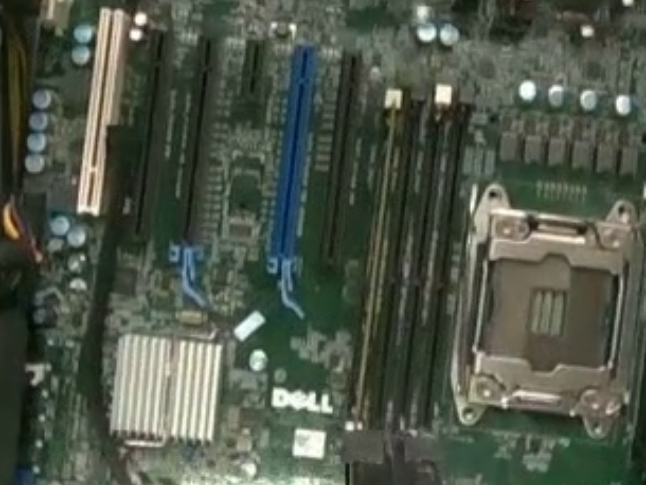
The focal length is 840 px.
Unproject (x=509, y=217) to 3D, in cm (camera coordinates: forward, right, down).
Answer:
(35.4, 8.0, -1.1)

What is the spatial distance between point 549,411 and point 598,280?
0.060 m

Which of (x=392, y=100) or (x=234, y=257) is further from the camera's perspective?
(x=234, y=257)

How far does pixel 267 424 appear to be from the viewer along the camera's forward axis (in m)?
0.365

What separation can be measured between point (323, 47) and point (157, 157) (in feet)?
0.279

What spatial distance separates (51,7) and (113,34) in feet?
0.086

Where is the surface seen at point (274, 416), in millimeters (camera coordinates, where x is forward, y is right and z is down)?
(365, -21, 75)

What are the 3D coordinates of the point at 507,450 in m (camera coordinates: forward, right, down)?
(0.363, 0.080, 0.090)

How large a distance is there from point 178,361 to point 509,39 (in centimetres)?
19.7

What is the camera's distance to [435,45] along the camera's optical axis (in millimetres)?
355

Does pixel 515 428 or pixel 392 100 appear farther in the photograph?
pixel 515 428

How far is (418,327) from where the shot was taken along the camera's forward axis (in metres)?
0.359

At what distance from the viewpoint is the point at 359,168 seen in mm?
358

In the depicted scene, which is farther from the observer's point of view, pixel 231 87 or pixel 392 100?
pixel 231 87

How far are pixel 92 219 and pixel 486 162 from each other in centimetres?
17.1

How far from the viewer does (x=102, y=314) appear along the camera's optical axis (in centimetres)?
35.9

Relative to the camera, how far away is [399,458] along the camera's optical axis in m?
0.147

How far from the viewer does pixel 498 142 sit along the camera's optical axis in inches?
13.98

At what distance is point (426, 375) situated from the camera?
356 mm

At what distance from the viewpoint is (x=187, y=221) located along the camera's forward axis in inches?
13.95

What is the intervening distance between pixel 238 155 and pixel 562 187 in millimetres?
140
